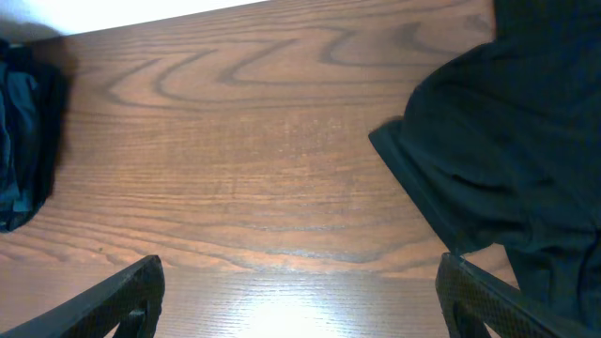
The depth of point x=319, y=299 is 0.329m.
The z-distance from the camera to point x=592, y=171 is 0.275m.
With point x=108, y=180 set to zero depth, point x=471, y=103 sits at -0.106m.
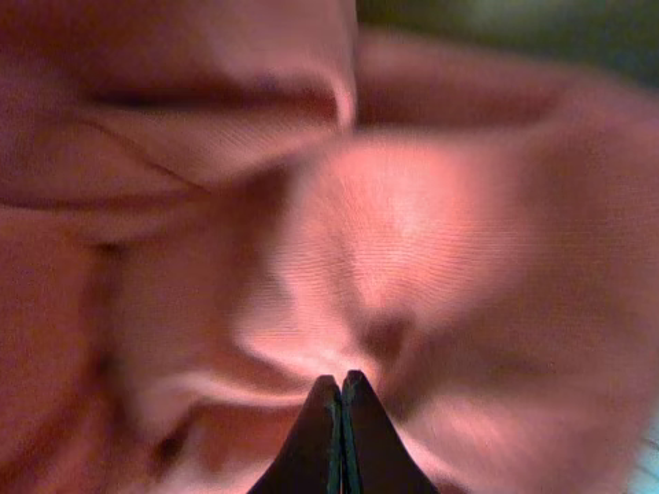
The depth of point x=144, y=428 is 0.157m.
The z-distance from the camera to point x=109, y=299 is 0.156m.
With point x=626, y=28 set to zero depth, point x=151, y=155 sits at 0.051m.
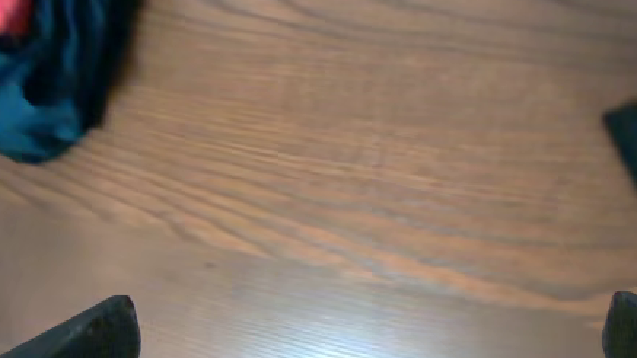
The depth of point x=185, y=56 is 0.475m.
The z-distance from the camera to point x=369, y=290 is 0.375m.
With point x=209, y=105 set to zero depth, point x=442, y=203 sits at -0.088m.
